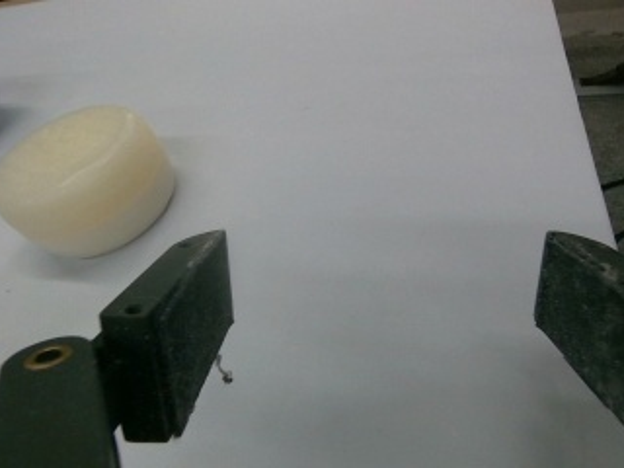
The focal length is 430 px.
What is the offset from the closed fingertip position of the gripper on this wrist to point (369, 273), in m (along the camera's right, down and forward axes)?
(-0.001, 0.006, 0.024)

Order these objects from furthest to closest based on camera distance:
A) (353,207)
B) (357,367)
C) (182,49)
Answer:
(182,49) > (353,207) > (357,367)

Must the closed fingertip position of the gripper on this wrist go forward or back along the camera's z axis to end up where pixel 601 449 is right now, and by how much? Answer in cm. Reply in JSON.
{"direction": "back", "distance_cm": 2.4}

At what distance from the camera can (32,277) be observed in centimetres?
18.4

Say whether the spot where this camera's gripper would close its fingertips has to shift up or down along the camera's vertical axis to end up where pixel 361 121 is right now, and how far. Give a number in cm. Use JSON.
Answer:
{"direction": "up", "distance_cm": 5.7}

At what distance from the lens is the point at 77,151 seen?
0.555 ft

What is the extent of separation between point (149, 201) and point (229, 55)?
14.1cm

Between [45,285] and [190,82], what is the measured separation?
0.144 metres

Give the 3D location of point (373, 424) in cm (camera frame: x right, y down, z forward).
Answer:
(1.6, 4.8, 10.5)

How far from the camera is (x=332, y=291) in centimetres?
13.5

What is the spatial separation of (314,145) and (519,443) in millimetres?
137

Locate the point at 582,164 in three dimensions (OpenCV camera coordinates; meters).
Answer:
(0.093, -0.024, 0.137)

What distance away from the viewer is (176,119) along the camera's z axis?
237 mm

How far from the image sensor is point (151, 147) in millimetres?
178

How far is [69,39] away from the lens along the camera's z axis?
382 mm

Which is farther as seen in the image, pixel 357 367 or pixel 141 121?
pixel 141 121

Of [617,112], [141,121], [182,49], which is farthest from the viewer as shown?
[617,112]

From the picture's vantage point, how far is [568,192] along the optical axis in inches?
5.19

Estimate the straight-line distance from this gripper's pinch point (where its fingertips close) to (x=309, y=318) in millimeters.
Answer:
34

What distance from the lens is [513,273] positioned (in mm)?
119

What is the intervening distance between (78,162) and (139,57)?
0.600 feet

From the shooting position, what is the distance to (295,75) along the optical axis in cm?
23.3

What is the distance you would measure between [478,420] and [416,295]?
0.038m

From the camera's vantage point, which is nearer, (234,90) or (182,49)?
(234,90)

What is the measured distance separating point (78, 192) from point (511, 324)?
0.151 metres

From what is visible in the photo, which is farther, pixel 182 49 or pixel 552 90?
pixel 182 49

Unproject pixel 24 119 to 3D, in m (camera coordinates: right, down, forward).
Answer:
(-0.188, -0.075, 0.296)
